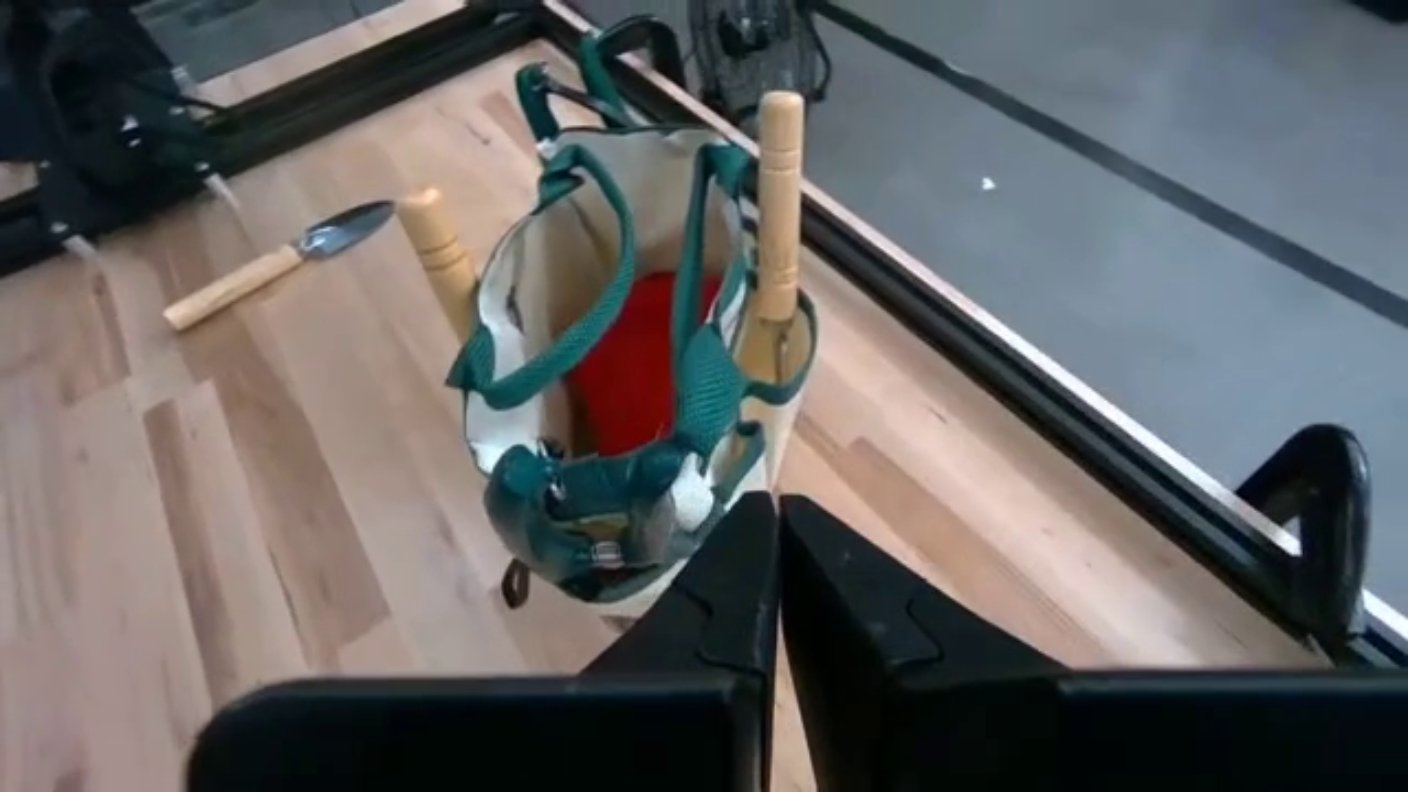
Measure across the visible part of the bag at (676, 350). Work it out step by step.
True size ≈ 13.1 cm
Edge pixels: (474, 304), (803, 379)
Size in pixels = sqrt((803 - 474)^2 + (379 - 304)^2) = 337 px
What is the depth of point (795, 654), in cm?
9.0
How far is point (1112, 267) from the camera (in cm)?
154.3
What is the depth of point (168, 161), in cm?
56.2
